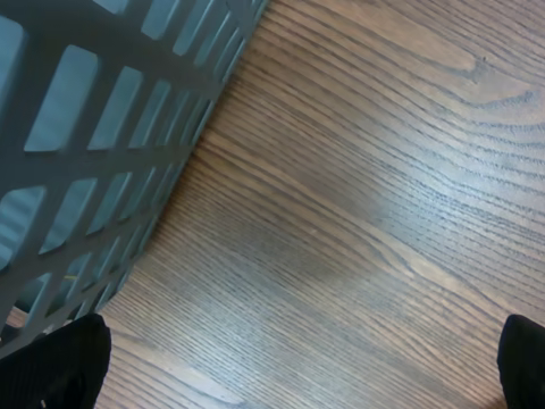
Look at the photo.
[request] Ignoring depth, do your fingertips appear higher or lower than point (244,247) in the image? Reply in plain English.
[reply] In the image, the fingertips appear lower than point (244,247).
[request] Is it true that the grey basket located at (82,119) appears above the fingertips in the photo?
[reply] Yes.
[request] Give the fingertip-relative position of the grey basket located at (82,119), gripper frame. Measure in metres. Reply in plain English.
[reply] 0.057 m to the left, 0.050 m up and 0.027 m forward from the fingertips.
